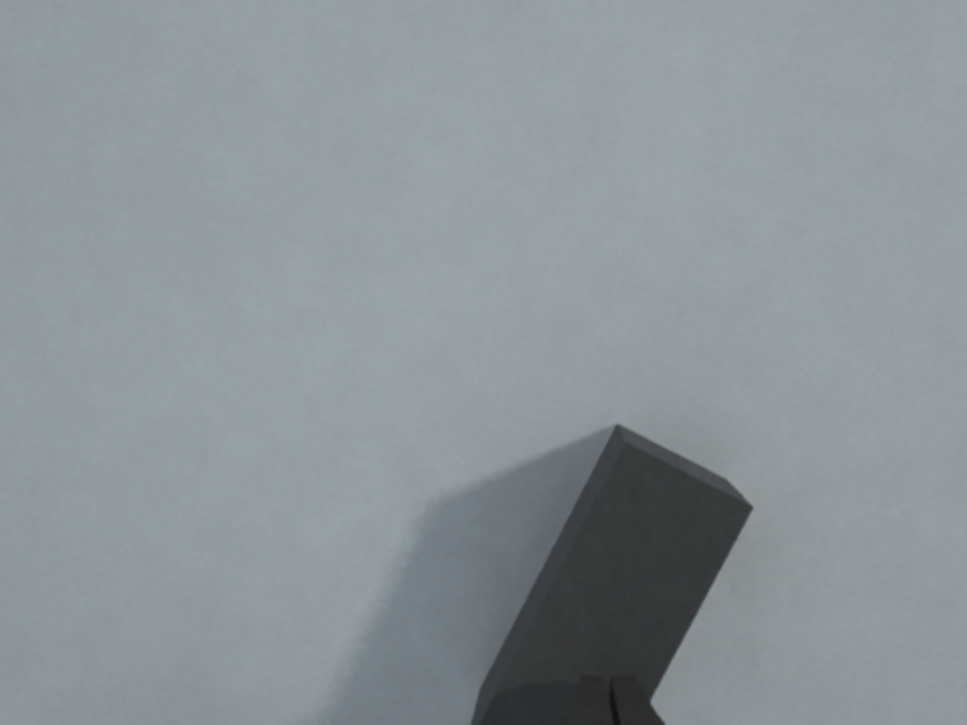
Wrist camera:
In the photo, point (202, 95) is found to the left of the gripper.
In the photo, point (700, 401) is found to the right of the gripper.
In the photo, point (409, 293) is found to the left of the gripper.
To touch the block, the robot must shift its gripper 0.2 cm right, 1.8 cm up and 0.4 cm forward.
